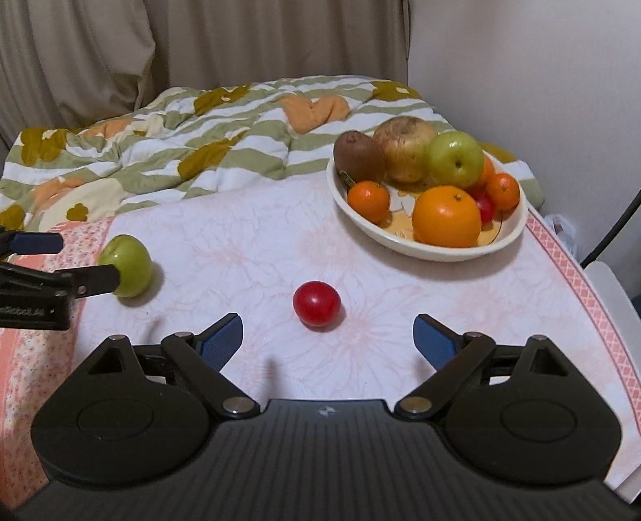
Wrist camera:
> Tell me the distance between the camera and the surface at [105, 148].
0.748 metres
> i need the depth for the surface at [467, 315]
0.206 metres
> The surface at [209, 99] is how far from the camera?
0.961 metres
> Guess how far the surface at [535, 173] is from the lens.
0.658 metres
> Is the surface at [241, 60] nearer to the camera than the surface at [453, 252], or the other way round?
the surface at [453, 252]
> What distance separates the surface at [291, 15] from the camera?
0.970 metres
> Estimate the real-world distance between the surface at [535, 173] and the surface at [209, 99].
1.124 metres
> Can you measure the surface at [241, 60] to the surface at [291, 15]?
0.305 metres
